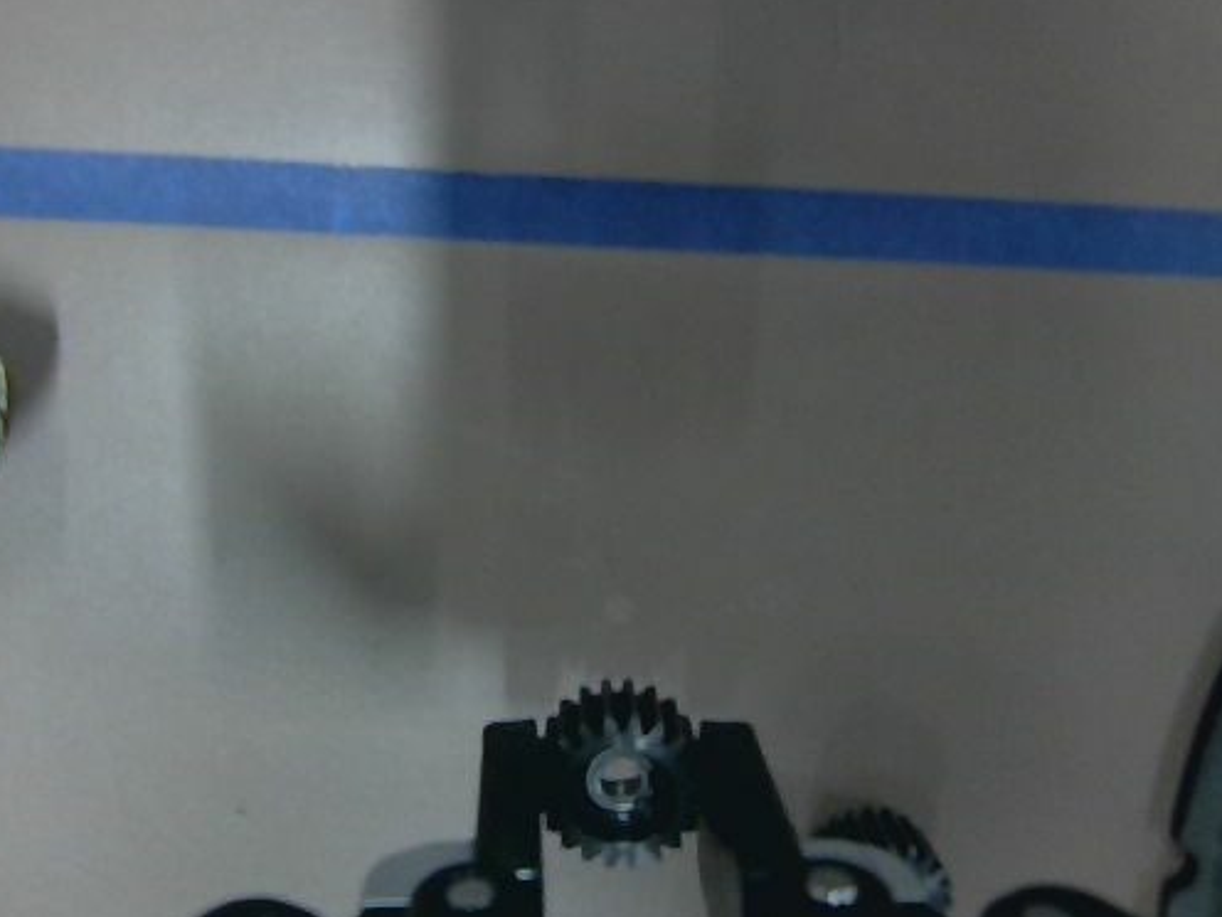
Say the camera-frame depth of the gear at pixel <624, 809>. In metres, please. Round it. Looks like 0.14 m.
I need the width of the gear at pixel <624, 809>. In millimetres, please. Around 15 mm across.
